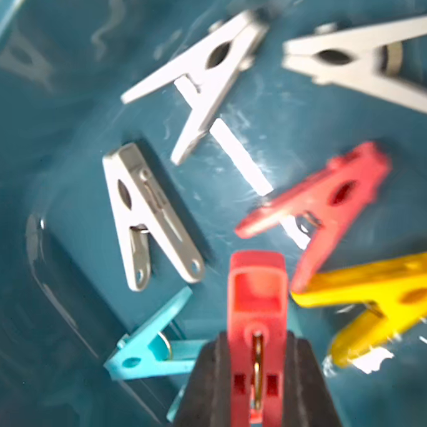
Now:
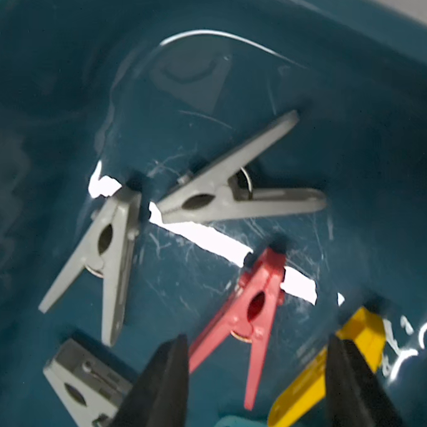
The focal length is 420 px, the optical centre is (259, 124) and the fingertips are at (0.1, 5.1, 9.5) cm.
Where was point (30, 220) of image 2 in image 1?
out of view
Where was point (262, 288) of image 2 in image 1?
[355, 179]
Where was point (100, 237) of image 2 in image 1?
[213, 51]
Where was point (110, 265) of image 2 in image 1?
[211, 85]
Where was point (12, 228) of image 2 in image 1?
out of view
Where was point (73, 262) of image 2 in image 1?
[175, 66]
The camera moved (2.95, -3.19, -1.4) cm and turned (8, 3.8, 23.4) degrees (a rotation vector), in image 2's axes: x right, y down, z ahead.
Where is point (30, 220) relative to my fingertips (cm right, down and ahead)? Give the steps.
Match in image 1: out of view, so can't triangulate
Estimated depth ≈ 14.4 cm
Right of the camera ≈ -7.8 cm
Down from the camera ≈ 3.1 cm
Offset = (right, down, depth) - fingertips = (-7.8, 3.1, 14.4) - (0.1, 5.1, 9.5) = (-7.9, -2.0, 4.9) cm
Between the fingers? no
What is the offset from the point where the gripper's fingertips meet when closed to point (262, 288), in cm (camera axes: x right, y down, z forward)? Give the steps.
Match in image 1: (355, 179)
Lens distortion: small
With the camera's turn undone = (355, 179) rotated by (-8, -3.8, -23.4) degrees = (354, 199)
Parallax in x = 354 - 262 = 92 px
Pixels from centre = 354 - 259 = 95 px
Depth = (focal length × move right - pixels from centre × move ahead) / parallax = (420 × 2.95 - 95 × (-1.4)) / 92 = (1239 - (-133)) / 92 = 1372 / 92 = 14.9 cm
Right of the camera ≈ 0.1 cm
Down from the camera ≈ 5.4 cm
Offset = (right, down, depth) - fingertips = (0.1, 5.4, 14.9) - (0.1, 5.1, 9.5) = (0.0, 0.3, 5.4) cm
Between the fingers? no
